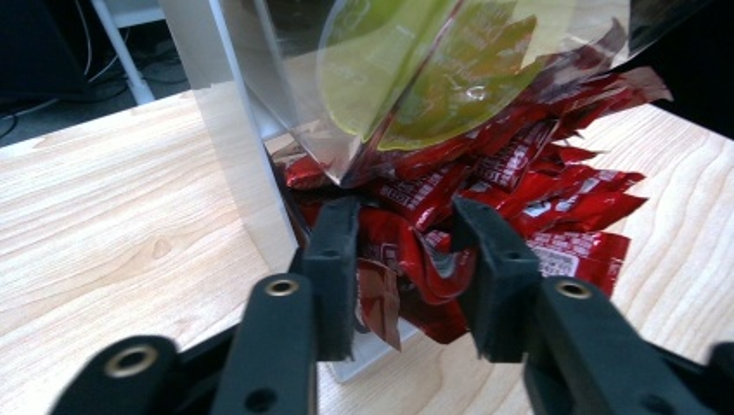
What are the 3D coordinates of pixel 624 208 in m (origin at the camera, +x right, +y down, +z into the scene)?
(0.087, 0.000, 0.127)

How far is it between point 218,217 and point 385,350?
0.143 m

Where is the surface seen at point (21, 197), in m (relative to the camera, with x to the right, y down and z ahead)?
(-0.245, -0.007, 0.264)

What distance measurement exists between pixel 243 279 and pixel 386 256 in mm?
158

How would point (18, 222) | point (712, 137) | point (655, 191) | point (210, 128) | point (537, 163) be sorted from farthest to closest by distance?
point (712, 137) → point (655, 191) → point (18, 222) → point (210, 128) → point (537, 163)

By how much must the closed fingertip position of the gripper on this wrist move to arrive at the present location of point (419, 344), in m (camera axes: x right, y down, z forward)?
(0.018, 0.064, 0.082)

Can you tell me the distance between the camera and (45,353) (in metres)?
0.191

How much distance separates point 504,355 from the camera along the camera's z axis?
0.252ft

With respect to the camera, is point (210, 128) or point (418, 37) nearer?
point (418, 37)

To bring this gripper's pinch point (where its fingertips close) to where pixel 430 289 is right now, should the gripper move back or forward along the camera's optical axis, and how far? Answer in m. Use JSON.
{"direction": "back", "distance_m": 0.031}

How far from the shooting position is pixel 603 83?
0.118 metres

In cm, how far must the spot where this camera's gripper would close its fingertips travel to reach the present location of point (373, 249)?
2.5

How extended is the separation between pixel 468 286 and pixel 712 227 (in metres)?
0.267

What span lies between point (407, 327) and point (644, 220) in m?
0.184

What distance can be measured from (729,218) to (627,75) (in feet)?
0.684

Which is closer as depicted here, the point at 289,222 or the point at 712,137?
the point at 289,222

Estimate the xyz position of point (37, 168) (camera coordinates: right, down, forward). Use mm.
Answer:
(-253, -30, 285)

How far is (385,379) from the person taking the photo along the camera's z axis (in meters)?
0.184

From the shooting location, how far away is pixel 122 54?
1368mm

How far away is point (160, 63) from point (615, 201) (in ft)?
6.321

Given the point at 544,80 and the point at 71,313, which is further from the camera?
the point at 71,313

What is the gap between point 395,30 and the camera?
6.2cm

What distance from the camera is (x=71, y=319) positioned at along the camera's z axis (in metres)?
0.204

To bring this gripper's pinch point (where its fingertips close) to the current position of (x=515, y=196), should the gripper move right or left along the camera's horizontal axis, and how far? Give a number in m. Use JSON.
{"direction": "right", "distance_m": 0.037}

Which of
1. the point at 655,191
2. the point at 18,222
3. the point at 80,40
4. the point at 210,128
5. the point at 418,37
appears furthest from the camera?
the point at 80,40

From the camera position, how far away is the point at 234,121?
0.409 feet

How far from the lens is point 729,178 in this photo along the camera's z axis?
0.281 metres
